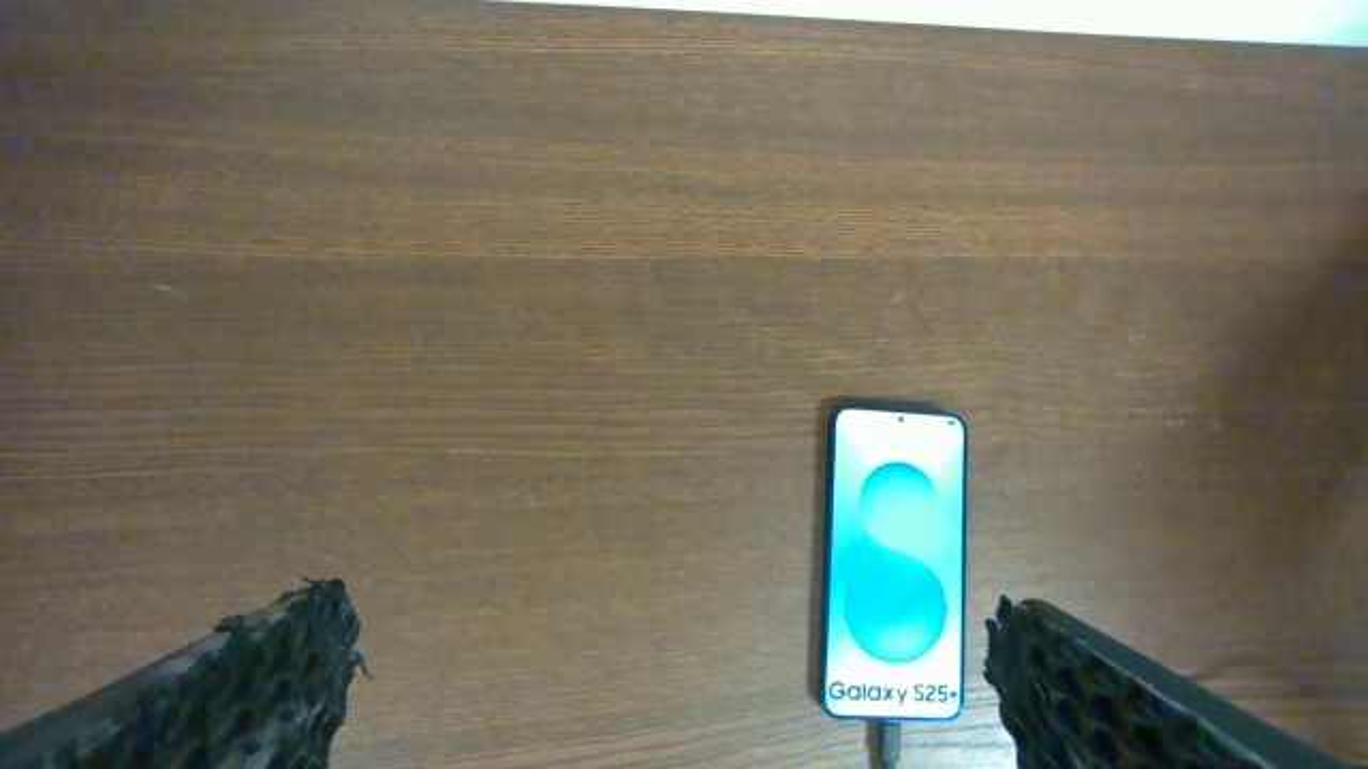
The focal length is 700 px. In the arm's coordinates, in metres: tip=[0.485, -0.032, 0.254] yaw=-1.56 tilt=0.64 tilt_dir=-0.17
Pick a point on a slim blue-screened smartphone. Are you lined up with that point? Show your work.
Slim blue-screened smartphone: pixel (900, 447)
Going straight down, the gripper lands at: (613, 541)
Gap right in the picture ≈ 0.152 m
Gap up in the picture ≈ 0.050 m
Picture right, in the arm's axes = (cos(yaw), sin(yaw)) = (cos(-1.56), sin(-1.56)) = (0.011, -1.000)
Picture up, in the arm's axes = (-sin(yaw), cos(yaw)) = (1.000, 0.011)
Move = gap right * picture right + gap up * picture up = 0.152 * (0.011, -1.000) + 0.050 * (1.000, 0.011) = (0.052, -0.151) m
Goal = tip + move = (0.485, -0.032) + (0.052, -0.151) = (0.537, -0.183) m
Length of the move = sqrt(0.052^2 + (-0.151)^2) = 0.160 m
Lined up (within 0.02 m)? 0.160 >= 0.02, so no
